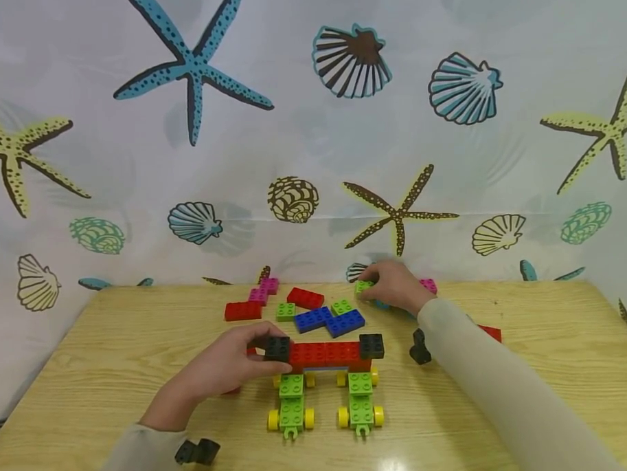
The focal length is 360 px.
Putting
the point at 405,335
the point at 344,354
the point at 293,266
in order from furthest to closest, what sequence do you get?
1. the point at 293,266
2. the point at 405,335
3. the point at 344,354

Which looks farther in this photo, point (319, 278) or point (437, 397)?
point (319, 278)

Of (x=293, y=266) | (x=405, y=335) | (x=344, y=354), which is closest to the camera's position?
(x=344, y=354)

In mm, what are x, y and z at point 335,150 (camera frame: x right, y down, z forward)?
(32, -138, 533)

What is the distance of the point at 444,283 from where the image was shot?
0.731 m

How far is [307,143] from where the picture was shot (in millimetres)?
525

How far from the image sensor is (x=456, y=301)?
687mm

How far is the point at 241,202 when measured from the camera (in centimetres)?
60.1

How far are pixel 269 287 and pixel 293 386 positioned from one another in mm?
251

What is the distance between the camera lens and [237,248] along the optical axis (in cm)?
68.1

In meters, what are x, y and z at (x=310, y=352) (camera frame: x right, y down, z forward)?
(-0.003, 0.180, 0.508)

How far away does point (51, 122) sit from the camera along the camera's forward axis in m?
0.511

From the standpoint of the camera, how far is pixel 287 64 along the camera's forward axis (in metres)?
0.443

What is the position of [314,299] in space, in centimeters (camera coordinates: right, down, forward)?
(0.2, 13.4, 68.9)

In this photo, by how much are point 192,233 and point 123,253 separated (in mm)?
158

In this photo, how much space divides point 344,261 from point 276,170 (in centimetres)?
24.6

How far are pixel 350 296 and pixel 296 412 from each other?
268mm

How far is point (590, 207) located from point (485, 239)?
0.580 feet

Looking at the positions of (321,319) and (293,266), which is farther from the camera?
(293,266)

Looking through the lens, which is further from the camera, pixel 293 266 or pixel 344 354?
pixel 293 266

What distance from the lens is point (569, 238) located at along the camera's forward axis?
2.086 ft

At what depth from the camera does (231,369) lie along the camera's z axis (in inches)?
17.52

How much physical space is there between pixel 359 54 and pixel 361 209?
257 mm
